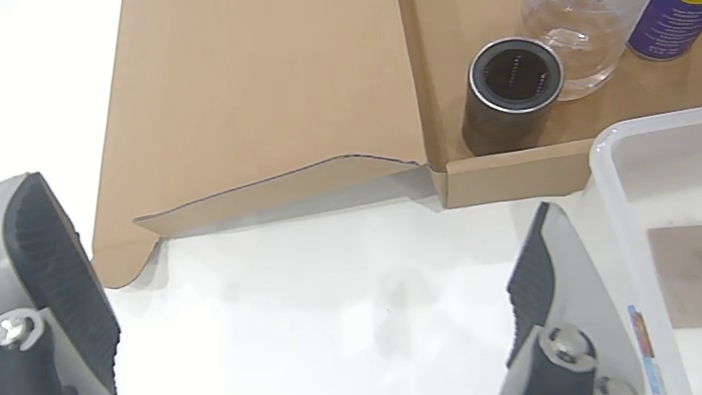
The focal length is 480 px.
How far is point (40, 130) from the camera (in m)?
0.452
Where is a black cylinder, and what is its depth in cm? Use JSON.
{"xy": [516, 77], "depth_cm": 28.4}
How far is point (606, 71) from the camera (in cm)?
29.8
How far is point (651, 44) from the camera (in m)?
0.309
